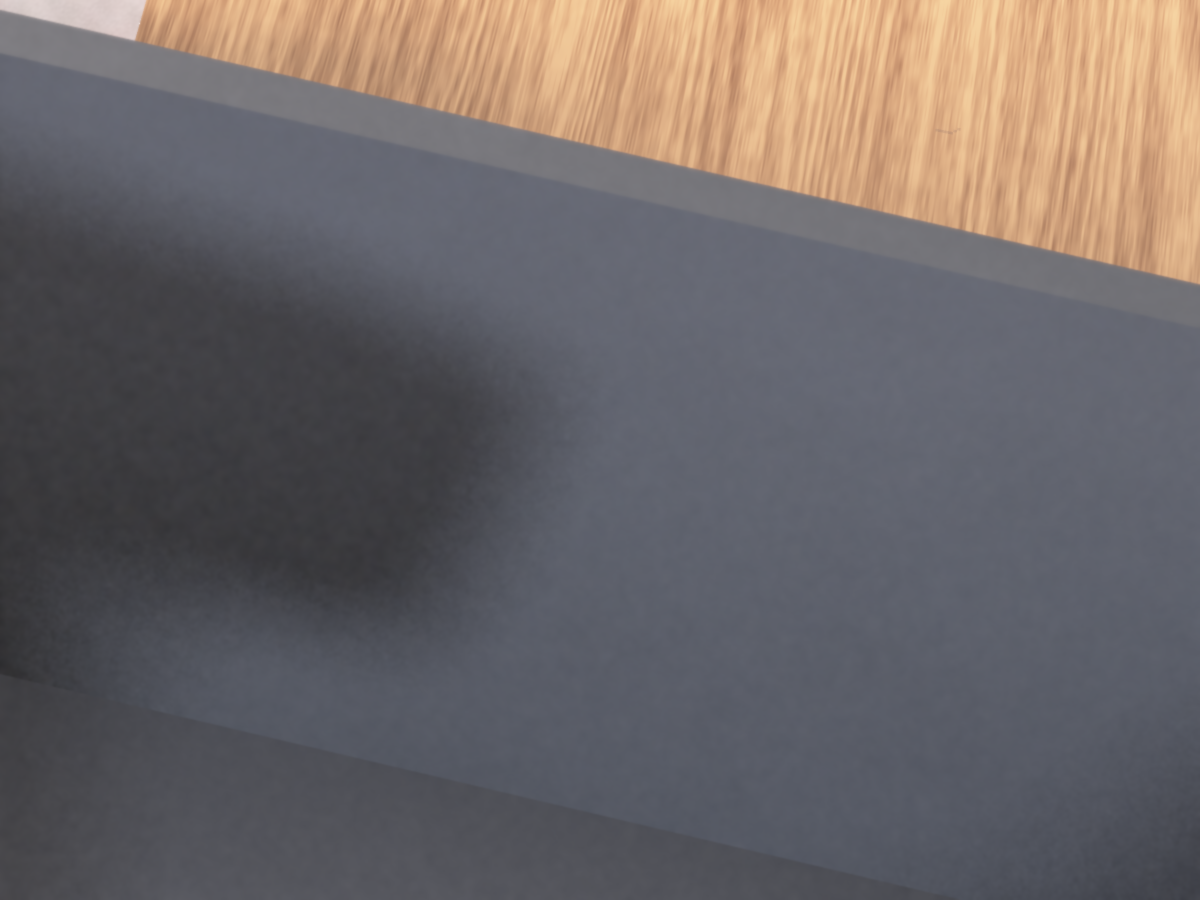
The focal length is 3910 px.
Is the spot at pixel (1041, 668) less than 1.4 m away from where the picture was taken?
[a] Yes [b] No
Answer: [a] Yes
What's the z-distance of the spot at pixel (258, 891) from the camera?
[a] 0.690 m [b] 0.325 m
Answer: [a] 0.690 m
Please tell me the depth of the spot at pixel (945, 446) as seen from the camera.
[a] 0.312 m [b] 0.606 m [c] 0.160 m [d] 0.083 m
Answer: [b] 0.606 m
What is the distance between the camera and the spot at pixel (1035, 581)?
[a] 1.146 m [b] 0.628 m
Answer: [b] 0.628 m
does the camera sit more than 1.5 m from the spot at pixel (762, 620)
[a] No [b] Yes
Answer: [a] No
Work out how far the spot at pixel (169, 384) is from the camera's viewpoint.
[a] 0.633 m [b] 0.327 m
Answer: [a] 0.633 m
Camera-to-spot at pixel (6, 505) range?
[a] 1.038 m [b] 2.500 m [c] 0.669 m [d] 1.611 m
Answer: [c] 0.669 m
